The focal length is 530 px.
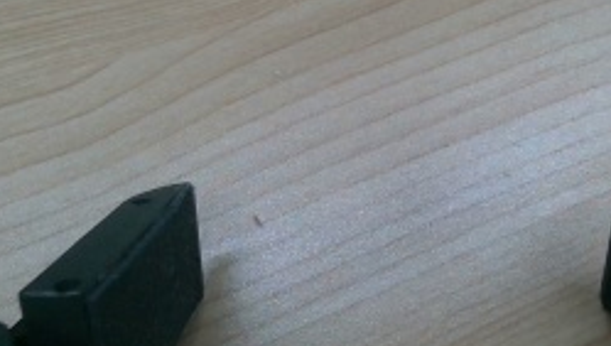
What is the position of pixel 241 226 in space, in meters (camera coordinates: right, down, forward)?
(-0.013, 0.011, 0.113)

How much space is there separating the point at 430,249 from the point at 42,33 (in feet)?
0.368

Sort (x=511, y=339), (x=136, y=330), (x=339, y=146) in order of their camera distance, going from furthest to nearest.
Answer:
1. (x=339, y=146)
2. (x=511, y=339)
3. (x=136, y=330)

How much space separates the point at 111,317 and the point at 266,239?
0.166 feet

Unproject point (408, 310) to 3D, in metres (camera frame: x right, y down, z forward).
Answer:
(0.020, 0.027, 0.102)

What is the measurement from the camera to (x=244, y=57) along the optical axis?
135mm

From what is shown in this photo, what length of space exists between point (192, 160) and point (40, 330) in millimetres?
65

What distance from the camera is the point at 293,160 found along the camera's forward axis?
0.393ft

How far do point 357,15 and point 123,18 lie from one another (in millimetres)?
61

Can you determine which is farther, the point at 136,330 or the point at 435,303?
the point at 435,303

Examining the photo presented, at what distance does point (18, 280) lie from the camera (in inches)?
4.34

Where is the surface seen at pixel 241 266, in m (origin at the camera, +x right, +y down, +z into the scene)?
(-0.013, 0.019, 0.109)

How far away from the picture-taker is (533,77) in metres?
0.127

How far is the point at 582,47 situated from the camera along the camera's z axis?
5.15 inches

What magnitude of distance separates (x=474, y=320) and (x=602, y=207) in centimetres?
3.9

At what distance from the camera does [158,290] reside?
73mm

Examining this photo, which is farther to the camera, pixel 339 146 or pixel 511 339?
pixel 339 146

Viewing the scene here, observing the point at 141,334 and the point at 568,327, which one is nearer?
the point at 141,334

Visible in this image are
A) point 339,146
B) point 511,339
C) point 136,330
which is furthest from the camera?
point 339,146

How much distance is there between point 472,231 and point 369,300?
0.026 metres

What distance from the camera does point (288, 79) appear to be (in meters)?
0.131

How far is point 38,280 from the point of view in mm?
63

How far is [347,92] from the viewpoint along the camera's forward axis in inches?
5.04
